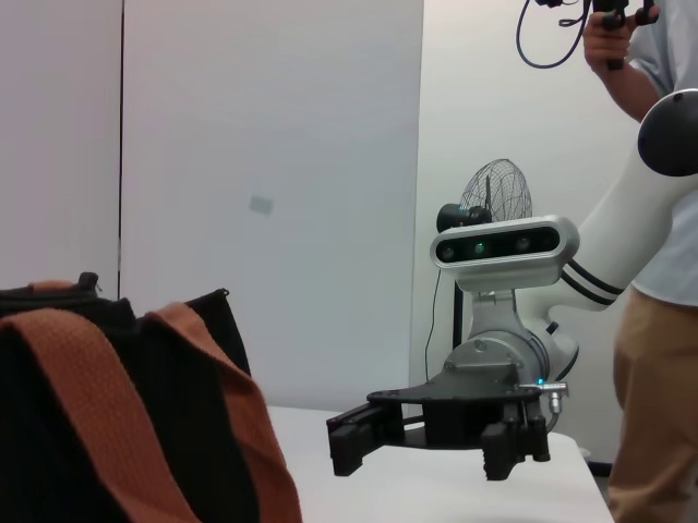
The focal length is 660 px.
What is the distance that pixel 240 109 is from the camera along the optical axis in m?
0.883

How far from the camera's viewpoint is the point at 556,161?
2.663m

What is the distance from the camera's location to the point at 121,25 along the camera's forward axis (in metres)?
0.901

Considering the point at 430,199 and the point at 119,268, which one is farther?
the point at 430,199

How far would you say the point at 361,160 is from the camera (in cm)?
85.7

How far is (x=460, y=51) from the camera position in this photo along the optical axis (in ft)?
8.838

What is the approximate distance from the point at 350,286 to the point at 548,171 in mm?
2018

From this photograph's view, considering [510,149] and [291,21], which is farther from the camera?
[510,149]

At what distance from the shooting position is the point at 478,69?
8.817ft

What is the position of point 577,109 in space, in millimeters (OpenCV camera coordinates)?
(929, -612, 2641)

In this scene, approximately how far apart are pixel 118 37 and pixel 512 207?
6.738ft

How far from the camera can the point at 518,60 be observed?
2.660m

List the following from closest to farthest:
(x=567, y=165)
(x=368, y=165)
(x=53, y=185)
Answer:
(x=53, y=185) < (x=368, y=165) < (x=567, y=165)

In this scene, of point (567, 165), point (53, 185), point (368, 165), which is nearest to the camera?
point (53, 185)

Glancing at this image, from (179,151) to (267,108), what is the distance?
5.31 inches

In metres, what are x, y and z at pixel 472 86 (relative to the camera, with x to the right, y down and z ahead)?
(0.529, -0.719, 2.695)

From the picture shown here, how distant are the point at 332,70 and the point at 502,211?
196.4cm

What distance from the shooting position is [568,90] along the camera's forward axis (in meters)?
2.640

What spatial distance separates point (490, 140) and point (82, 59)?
2113mm

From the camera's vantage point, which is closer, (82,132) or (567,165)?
(82,132)

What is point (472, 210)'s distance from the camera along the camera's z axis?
265.7 centimetres

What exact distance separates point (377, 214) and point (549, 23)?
2116 mm

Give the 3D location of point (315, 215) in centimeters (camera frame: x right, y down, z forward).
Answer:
(-3.4, -6.5, 87.0)
